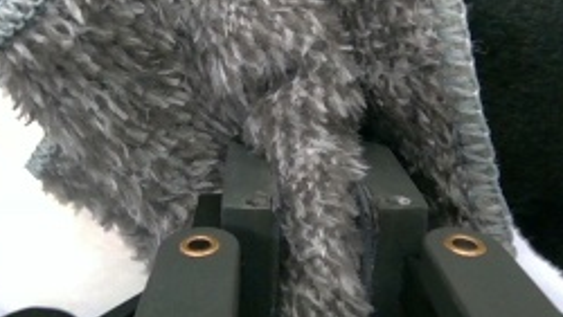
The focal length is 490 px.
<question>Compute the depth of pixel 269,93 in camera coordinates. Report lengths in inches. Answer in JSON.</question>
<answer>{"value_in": 4}</answer>
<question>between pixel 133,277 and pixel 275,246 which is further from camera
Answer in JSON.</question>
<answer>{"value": "pixel 133,277"}</answer>
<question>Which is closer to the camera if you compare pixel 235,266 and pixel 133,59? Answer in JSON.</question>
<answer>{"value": "pixel 235,266"}</answer>
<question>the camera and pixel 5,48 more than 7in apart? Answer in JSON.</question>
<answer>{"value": false}</answer>
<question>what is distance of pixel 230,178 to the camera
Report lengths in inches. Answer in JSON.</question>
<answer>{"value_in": 3}</answer>
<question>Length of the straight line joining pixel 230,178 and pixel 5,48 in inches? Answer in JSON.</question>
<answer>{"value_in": 2}</answer>
